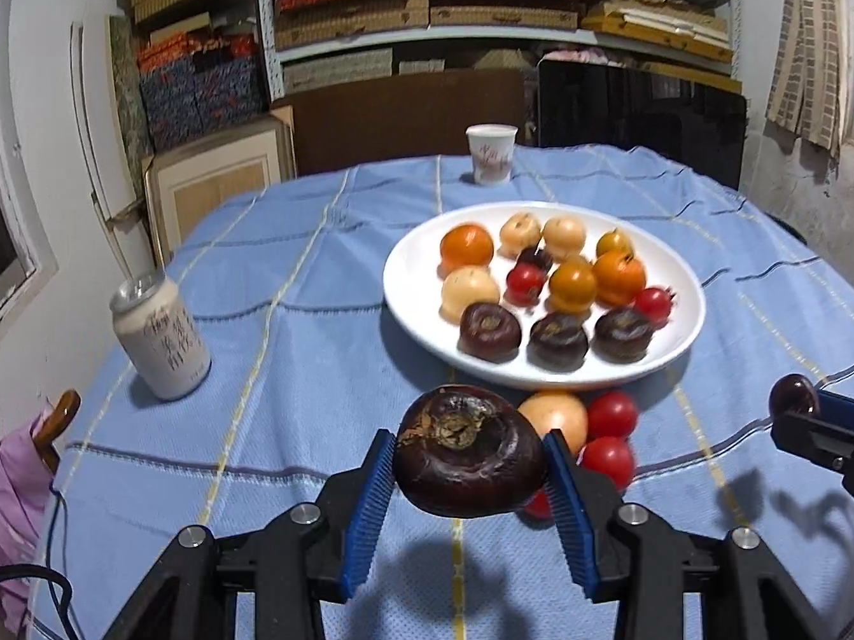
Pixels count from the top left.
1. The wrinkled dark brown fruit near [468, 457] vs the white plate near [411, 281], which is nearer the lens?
the wrinkled dark brown fruit
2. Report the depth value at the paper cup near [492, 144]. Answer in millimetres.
495 millimetres
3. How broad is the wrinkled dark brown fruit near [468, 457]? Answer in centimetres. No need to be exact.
4 centimetres
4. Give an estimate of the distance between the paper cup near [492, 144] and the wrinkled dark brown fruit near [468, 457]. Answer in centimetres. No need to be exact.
50 centimetres
